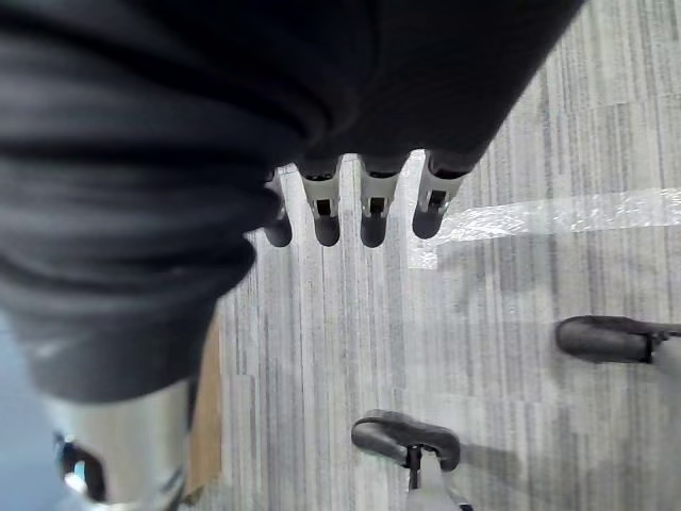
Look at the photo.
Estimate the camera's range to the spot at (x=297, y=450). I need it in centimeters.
~81.2 cm
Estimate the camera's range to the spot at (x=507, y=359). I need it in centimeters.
~59.1 cm
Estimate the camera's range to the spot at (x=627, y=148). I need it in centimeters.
~51.0 cm
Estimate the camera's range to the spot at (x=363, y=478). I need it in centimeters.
~72.2 cm
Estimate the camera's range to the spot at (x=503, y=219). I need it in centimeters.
~59.2 cm
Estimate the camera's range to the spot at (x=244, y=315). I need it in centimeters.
~89.2 cm
